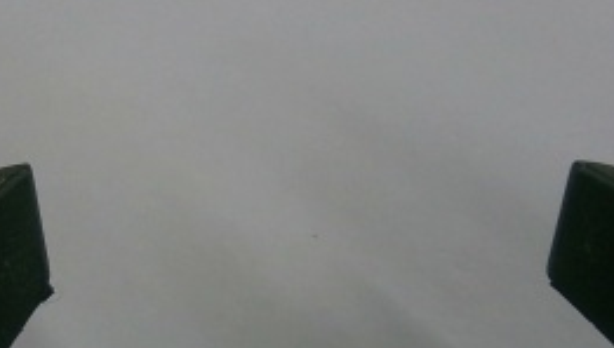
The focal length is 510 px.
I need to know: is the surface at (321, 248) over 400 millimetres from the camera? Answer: No.
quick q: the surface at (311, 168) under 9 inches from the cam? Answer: Yes.
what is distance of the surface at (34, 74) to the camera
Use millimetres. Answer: 192 millimetres.
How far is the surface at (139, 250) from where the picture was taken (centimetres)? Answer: 14.9 centimetres.
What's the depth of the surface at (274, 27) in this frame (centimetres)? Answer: 20.9 centimetres.
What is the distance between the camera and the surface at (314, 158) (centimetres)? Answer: 16.9 centimetres.
